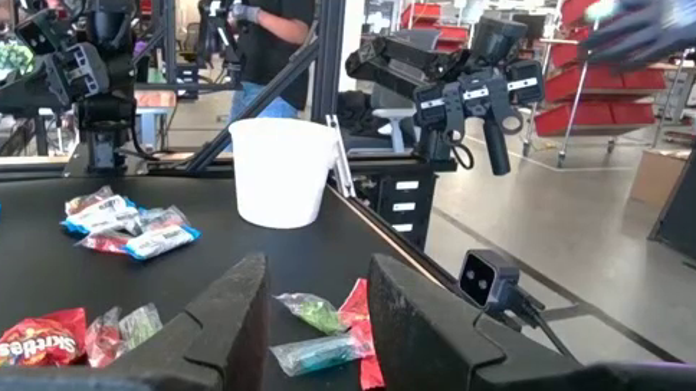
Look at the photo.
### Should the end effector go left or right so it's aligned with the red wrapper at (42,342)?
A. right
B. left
B. left

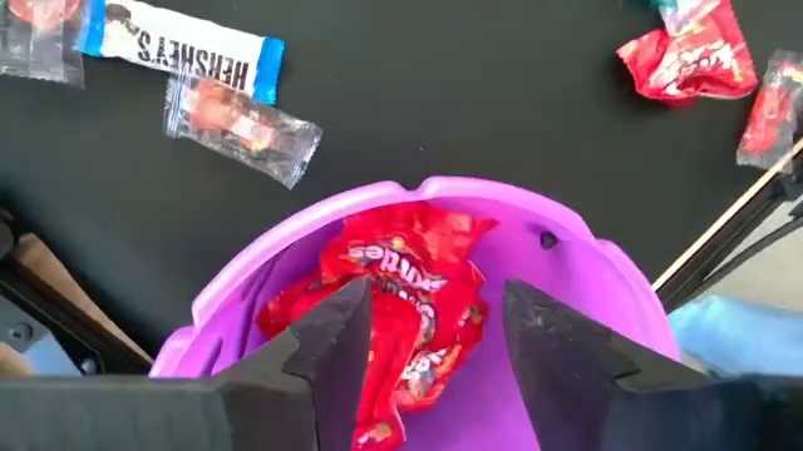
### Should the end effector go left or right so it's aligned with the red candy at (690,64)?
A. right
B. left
A. right

